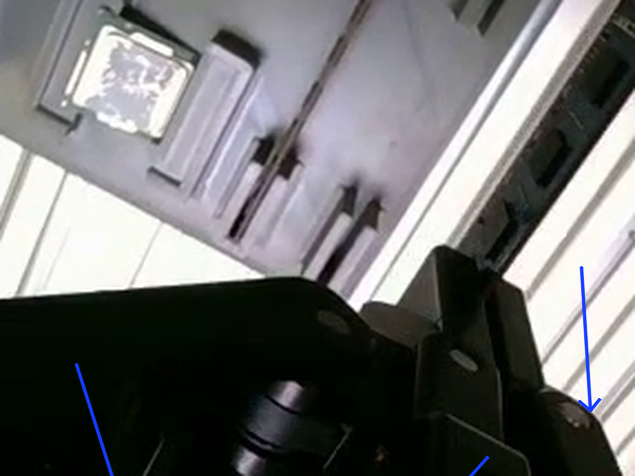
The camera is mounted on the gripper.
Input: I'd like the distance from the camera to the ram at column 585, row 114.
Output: Looking through the camera, the ram at column 585, row 114 is about 0.136 metres away.
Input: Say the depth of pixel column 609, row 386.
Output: The picture puts pixel column 609, row 386 at a depth of 0.360 metres.
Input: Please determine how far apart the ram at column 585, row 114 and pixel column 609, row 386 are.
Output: As the crow flies, the ram at column 585, row 114 to pixel column 609, row 386 is 0.253 metres.
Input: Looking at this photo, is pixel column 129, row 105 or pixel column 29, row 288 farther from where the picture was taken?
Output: Of pixel column 129, row 105 and pixel column 29, row 288, the one with the larger depth is pixel column 29, row 288.
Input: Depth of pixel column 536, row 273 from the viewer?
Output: Pixel column 536, row 273 sits 0.344 metres from the camera.
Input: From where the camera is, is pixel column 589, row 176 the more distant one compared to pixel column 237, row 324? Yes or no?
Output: Yes
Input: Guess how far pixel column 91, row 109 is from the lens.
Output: The distance between the lens and pixel column 91, row 109 is 0.322 metres.
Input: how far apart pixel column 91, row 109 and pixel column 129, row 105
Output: The actual distance between pixel column 91, row 109 and pixel column 129, row 105 is close to 0.013 metres.
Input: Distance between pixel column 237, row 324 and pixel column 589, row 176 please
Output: As the crow flies, pixel column 237, row 324 to pixel column 589, row 176 is 0.254 metres.
